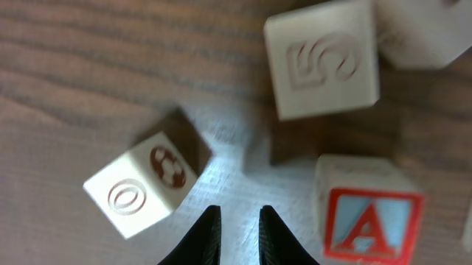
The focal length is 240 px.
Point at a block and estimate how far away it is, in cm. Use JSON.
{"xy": [320, 36], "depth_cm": 6.8}
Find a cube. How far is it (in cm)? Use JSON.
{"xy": [138, 190], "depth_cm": 9.3}
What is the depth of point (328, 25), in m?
0.07
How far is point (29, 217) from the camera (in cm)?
15.2
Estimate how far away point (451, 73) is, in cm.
9.1
